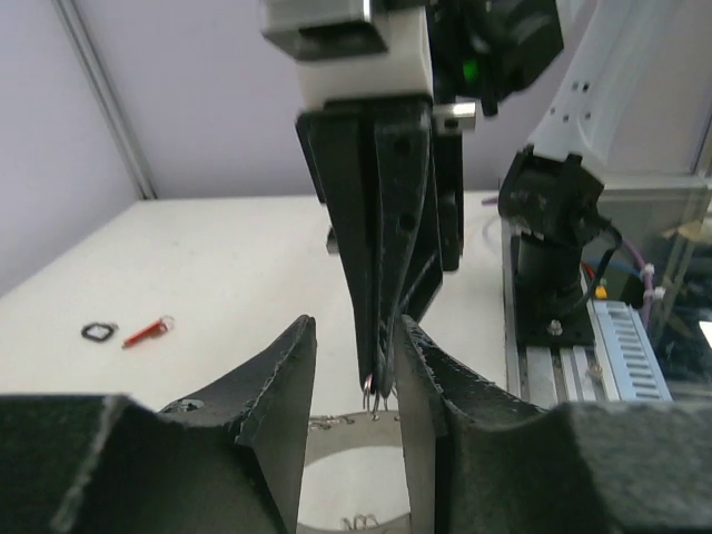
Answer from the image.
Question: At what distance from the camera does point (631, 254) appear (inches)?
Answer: Maybe 19.8 in.

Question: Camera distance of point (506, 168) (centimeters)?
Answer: 73.1 cm from the camera.

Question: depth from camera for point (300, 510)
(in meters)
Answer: Point (300, 510) sits about 0.097 m away.

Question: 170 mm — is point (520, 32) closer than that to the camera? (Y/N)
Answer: N.

